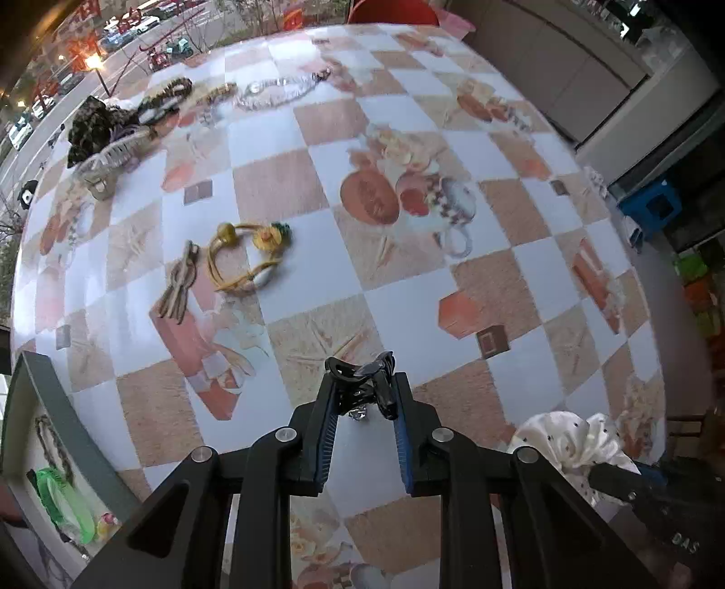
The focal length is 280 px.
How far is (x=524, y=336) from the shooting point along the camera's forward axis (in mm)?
186

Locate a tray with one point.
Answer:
(68,435)

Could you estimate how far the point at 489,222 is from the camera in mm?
205

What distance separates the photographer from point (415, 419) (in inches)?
3.51

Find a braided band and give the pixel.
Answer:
[166,97]

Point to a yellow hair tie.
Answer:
[247, 255]

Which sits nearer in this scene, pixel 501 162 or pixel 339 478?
pixel 339 478

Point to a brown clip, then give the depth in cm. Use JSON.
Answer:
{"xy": [179, 282], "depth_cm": 16.0}

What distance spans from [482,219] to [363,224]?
3.90 inches

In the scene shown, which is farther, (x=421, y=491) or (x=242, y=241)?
(x=242, y=241)

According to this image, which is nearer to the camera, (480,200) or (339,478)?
(339,478)

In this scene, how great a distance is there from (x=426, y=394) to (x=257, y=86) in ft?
1.115

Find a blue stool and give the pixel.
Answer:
[653, 209]

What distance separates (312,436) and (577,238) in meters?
0.297

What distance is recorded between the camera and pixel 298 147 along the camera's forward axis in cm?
19.9

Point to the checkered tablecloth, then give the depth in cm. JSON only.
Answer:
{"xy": [408, 295], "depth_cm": 18.0}

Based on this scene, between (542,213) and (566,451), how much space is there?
211mm

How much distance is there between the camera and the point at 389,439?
6.19 inches

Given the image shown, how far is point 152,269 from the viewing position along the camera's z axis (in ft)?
0.523

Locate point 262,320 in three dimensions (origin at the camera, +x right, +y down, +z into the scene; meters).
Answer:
(-0.063, 0.007, 0.164)

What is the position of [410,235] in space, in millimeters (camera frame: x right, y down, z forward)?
(32, -52, 191)

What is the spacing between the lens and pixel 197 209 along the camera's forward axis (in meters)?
0.175

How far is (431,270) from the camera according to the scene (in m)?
0.187
